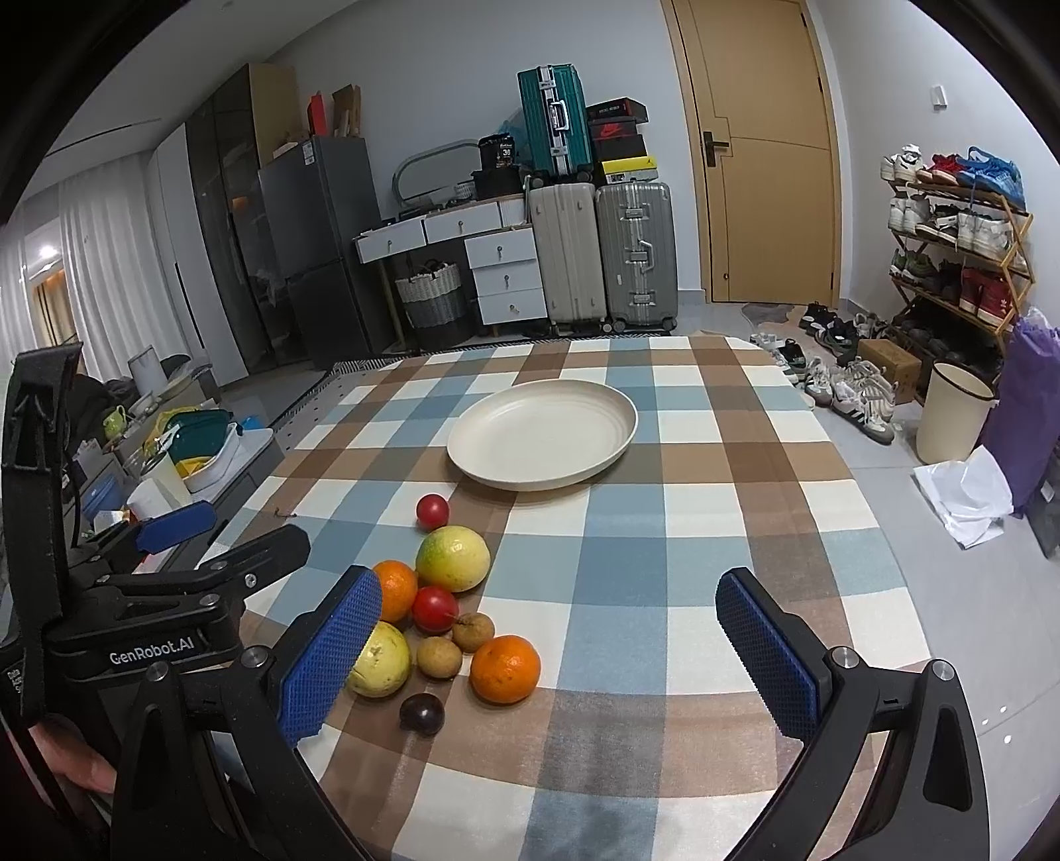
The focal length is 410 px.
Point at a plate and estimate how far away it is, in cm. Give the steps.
Position in the image: (546, 434)
Opposite edges: (450, 435), (633, 435)
Apparent size = 633 − 450 = 183 px
Physical size ≈ 19.3 cm
Depth = focal length × physical size ÷ apparent size = 410 × 19.3 ÷ 183 = 43.2 cm
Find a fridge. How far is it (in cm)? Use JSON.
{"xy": [318, 189], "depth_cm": 158.2}
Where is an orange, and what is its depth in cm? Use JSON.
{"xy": [505, 667], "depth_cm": 20.0}
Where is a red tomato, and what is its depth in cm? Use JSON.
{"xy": [436, 608], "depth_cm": 24.7}
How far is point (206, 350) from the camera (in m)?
2.368
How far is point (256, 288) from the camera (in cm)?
210.3
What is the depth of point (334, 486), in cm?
42.3
